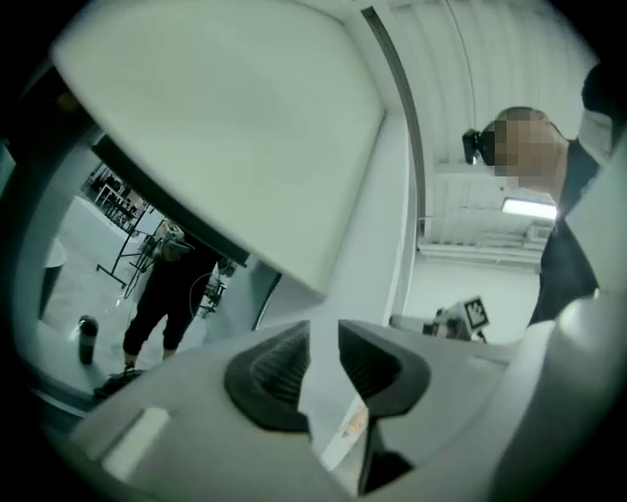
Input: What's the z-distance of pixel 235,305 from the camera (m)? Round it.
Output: 0.56 m
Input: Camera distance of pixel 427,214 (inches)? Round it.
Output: 64 in
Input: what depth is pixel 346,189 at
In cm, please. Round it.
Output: 41 cm
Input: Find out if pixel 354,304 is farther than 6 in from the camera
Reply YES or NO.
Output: YES
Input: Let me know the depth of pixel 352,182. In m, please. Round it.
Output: 0.44 m
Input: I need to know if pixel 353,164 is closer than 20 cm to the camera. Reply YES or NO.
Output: NO
